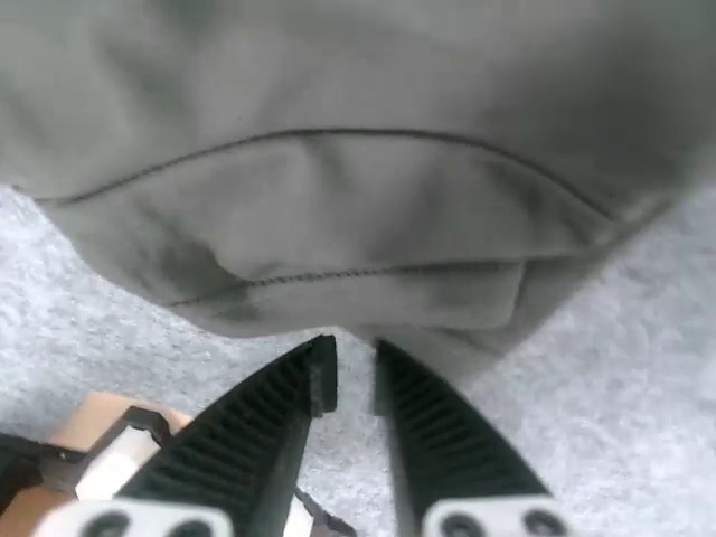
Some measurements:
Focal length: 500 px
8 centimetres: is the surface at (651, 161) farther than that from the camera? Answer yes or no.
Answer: Yes
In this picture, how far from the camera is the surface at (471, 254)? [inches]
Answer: 5.3 inches
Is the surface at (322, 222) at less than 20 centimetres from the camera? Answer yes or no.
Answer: Yes
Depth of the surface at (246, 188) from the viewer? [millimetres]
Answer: 130 millimetres
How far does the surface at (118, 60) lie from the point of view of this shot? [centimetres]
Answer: 12.2 centimetres
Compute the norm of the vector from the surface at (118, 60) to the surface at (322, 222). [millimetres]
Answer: 62 millimetres
